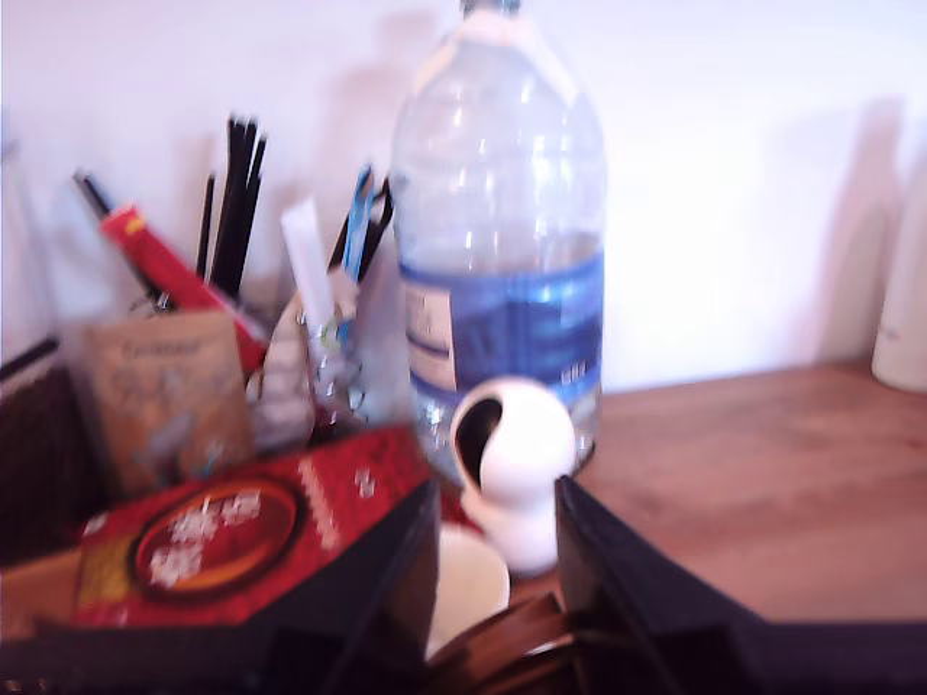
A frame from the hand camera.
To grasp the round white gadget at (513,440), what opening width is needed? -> 6.1 centimeters
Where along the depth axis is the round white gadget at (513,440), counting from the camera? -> 37.1 centimeters
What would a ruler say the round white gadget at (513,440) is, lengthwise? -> 11.7 centimeters
